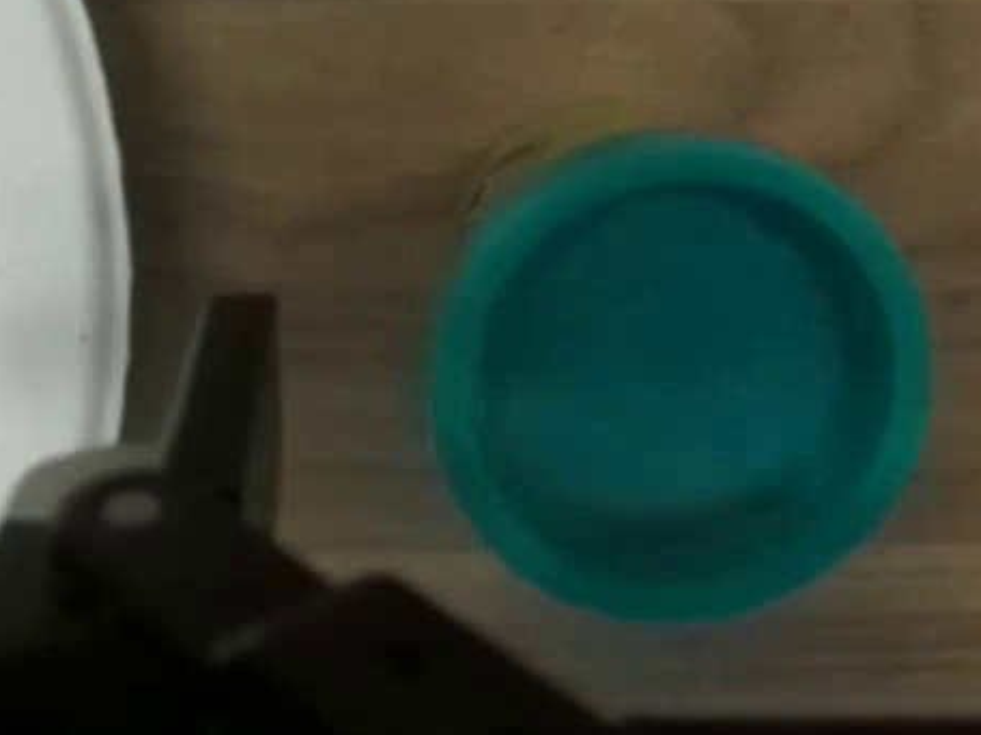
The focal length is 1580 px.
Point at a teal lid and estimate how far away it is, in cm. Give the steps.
Pixel: (685, 321)
Edge pixels: (438, 348), (929, 413)
Size in the image = sqrt((929 - 438)^2 + (413 - 348)^2) = 495 px
Physical size: about 5.1 cm
Distance from the camera = focal length * physical size / size in the image = 1580 * 5.1 / 495 = 16.3 cm
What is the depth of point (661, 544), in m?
0.164
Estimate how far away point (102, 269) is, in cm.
18.9
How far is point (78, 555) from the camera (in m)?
0.110
